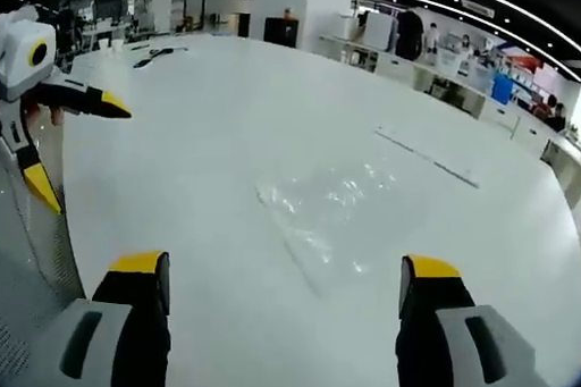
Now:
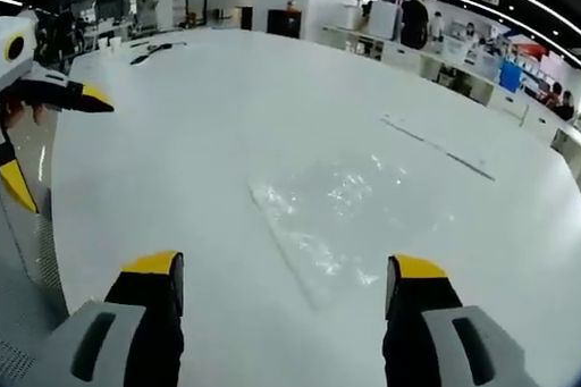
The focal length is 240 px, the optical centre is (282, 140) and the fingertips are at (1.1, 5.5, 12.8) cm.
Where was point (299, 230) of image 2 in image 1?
[302, 228]
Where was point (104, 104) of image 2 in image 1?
[122, 111]
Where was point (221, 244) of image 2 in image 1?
[230, 239]
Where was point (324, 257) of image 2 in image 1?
[327, 251]
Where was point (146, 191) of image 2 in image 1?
[157, 191]
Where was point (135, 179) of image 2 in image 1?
[147, 180]
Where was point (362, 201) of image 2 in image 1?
[356, 204]
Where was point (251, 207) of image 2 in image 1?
[258, 206]
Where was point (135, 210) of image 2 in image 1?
[147, 209]
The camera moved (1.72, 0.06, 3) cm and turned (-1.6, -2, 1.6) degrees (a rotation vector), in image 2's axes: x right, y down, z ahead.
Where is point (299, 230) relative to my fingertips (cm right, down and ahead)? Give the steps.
Match in image 1: (302, 228)
Lens distortion: small
With the camera's turn undone = (302, 228) rotated by (1.6, 2, -1.6) degrees = (313, 220)
Shift in x = 313 − 299 = 14 px
Pixels from centre = 313 − 282 = 31 px
Depth = (focal length × move right − pixels from centre × move ahead) / shift = (240 × 1.72 − 31 × 3) / 14 = (412.8 − 93) / 14 = 319.8 / 14 = 22.8 cm
Right of the camera ≈ 1.6 cm
Down from the camera ≈ 9.1 cm
From the fingertips = (right, down, depth) − fingertips = (1.6, 9.1, 22.8) − (1.1, 5.5, 12.8) = (0.5, 3.6, 10.0) cm
Would the fingertips close on that exact spot? no
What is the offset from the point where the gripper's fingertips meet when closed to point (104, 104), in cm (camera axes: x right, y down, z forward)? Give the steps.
Match in image 1: (122, 111)
Lens distortion: too large to triangulate
Depth by eye ≈ 22.2 cm
Right of the camera ≈ -20.9 cm
Down from the camera ≈ -4.2 cm
From the fingertips = (right, down, depth) − fingertips = (-20.9, -4.2, 22.2) − (1.1, 5.5, 12.8) = (-22.0, -9.7, 9.4) cm
Would the fingertips close on that exact spot? no
